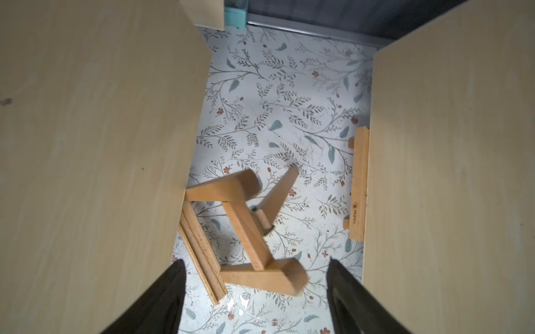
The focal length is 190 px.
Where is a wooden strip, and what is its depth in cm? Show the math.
Position in the image: (359, 182)
Opposite edges: (356, 240), (362, 127)
Apparent size = sqrt((362 - 356)**2 + (240 - 127)**2) = 113 px
Real size ~ 19.6 cm
Distance from the camera = focal length * real size / apparent size = 190 * 19.6 / 113 = 33.0 cm
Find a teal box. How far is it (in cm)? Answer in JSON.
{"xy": [236, 10], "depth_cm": 37.9}
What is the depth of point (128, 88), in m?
0.144
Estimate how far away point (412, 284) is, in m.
0.269
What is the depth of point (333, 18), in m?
0.418
